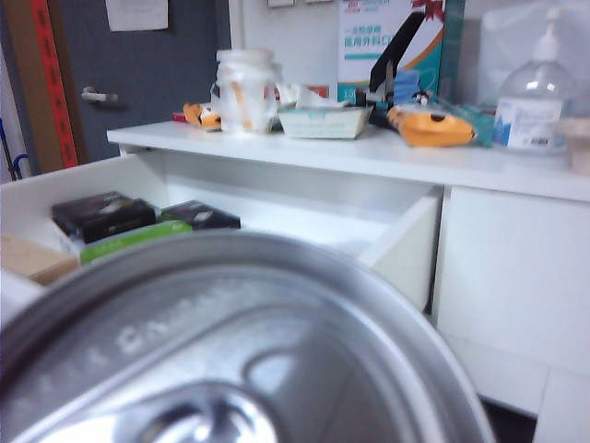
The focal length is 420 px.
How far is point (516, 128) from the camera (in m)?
0.493
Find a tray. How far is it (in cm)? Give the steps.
Pixel: (323, 120)
Endpoints: (282, 126), (367, 121)
Apparent size = sqrt((367 - 282)^2 + (126 - 121)^2) = 85 px
Physical size: about 13.1 cm
Distance from the camera = focal length * physical size / apparent size = 420 * 13.1 / 85 = 64.7 cm
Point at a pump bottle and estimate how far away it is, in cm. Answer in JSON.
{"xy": [535, 101], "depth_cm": 47.7}
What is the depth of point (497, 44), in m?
0.669
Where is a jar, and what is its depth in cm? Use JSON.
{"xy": [245, 88], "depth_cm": 64.2}
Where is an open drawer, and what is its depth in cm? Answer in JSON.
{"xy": [304, 208], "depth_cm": 57.4}
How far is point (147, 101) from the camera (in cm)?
145.6
